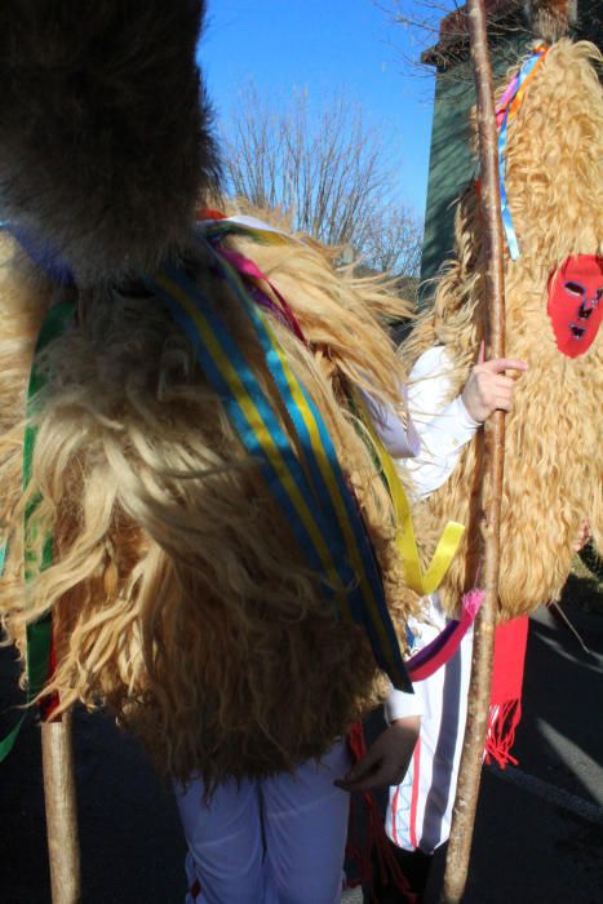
distance from camera to the wooden pole at 61,811:
5.5 ft
3D distance between the wooden pole at 61,811 and the yellow ribbon at 408,528:
2.4 ft
farther from viewpoint the white sleeve at 435,424 vs the red fringed tassel at 506,691:
The red fringed tassel
the red fringed tassel at 506,691 to the colorful ribbon at 283,462 dist:
3.2 ft
